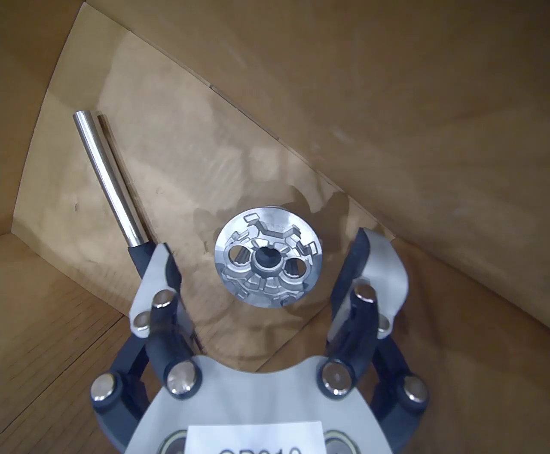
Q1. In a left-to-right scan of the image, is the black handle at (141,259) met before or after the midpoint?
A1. before

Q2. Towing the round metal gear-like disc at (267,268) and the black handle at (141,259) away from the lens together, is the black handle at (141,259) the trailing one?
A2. no

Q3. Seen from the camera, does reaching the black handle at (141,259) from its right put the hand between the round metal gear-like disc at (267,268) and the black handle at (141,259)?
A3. yes

